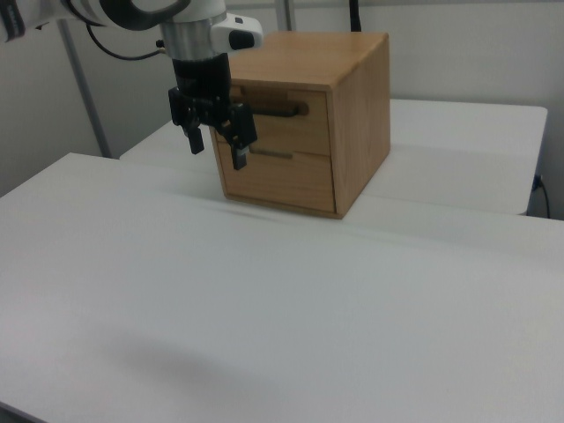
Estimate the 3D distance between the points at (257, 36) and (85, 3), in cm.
20.8
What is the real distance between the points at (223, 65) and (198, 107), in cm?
7.8
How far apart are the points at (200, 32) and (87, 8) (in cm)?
13.3
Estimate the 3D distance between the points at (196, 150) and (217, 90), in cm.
14.0
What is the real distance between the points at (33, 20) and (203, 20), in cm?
19.7
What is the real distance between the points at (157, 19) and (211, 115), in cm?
16.6
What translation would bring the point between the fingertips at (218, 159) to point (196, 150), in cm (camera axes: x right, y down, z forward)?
-3.8, -1.5, 1.7
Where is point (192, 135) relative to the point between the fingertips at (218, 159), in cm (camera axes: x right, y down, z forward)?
-4.1, -3.6, 0.2
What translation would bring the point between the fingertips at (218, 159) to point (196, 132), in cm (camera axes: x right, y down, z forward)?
-3.6, -4.1, 0.6
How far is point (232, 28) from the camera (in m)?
0.674
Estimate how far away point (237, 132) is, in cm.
73.3
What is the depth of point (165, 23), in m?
0.665
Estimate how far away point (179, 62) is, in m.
0.717
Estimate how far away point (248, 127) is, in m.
0.734
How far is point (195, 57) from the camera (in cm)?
67.9
